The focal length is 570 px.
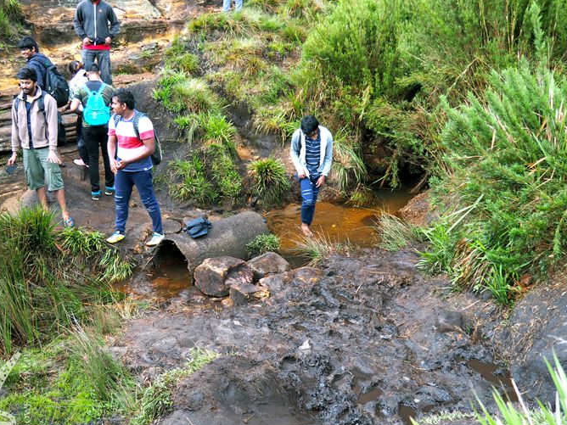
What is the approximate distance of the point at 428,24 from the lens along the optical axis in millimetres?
8040

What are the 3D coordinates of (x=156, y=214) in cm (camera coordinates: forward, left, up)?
(723, 162, -2)

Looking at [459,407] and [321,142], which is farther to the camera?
[321,142]

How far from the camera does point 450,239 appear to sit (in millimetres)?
6200

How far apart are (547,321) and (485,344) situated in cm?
59

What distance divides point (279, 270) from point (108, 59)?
5059mm

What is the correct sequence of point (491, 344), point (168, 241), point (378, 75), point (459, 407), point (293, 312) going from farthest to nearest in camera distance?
point (378, 75) > point (168, 241) > point (293, 312) > point (491, 344) > point (459, 407)

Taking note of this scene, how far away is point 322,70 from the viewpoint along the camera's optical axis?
33.1ft

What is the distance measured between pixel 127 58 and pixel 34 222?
6213 mm

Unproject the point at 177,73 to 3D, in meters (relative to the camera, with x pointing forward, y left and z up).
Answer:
(10.90, 2.03, 2.67)

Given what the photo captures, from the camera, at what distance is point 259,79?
36.5 ft

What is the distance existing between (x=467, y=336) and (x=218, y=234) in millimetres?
3525

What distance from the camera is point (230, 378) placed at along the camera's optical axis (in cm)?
462

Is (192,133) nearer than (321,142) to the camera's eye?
No

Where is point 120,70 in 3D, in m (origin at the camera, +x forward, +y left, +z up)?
(11.68, 3.37, 2.92)

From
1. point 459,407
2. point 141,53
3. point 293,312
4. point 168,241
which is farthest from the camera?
point 141,53

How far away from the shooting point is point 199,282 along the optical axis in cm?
700

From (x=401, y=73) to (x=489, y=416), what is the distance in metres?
7.95

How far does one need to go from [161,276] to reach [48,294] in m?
1.55

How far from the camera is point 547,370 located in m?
4.47

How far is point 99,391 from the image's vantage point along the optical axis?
473 cm

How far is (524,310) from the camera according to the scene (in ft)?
16.9
